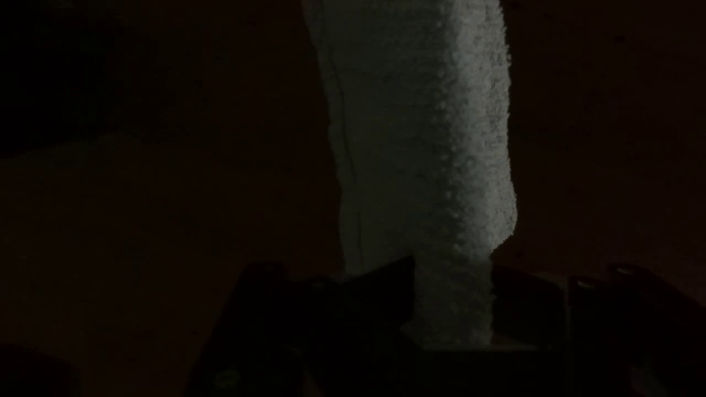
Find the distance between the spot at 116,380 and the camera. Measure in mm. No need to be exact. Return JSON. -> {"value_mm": 370}
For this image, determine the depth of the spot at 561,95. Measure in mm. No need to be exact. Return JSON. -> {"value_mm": 264}
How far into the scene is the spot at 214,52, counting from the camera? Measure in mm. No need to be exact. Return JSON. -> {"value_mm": 272}
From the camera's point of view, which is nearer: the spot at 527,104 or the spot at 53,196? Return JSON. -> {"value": "spot at 527,104"}
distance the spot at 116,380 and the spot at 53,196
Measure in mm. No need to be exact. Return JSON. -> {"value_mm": 177}
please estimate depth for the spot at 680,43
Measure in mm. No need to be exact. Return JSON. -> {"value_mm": 248}
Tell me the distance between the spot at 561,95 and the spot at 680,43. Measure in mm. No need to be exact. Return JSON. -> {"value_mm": 72}
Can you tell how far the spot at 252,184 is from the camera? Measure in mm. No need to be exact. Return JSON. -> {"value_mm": 301}
